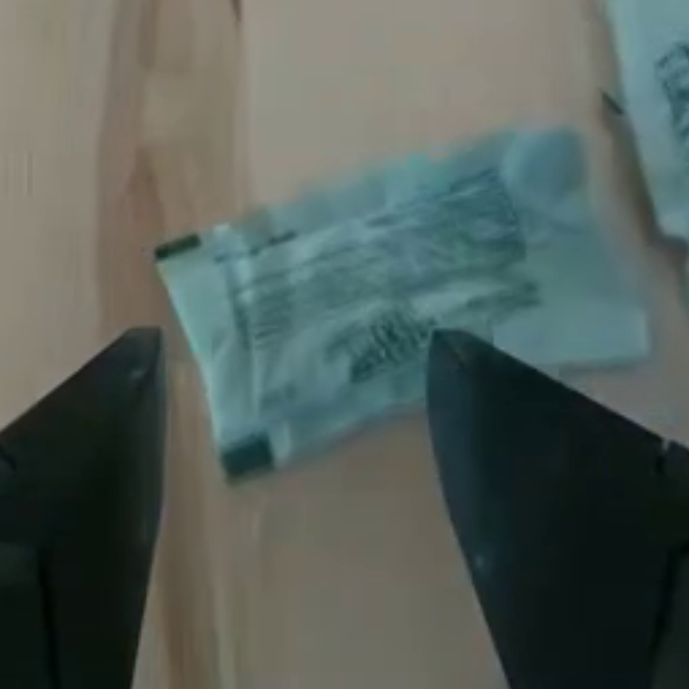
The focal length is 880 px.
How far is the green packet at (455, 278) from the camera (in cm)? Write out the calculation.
Actual size ≈ 5.6 cm
Endpoints: (196, 356), (604, 234)
Apparent size = √((604 − 196)² + (356 − 234)²) = 426 px
Distance = focal length × actual size ÷ apparent size = 880 × 5.6 ÷ 426 = 11.6 cm
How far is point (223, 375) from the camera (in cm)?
12.0
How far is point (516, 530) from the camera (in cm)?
8.1
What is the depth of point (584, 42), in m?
0.120
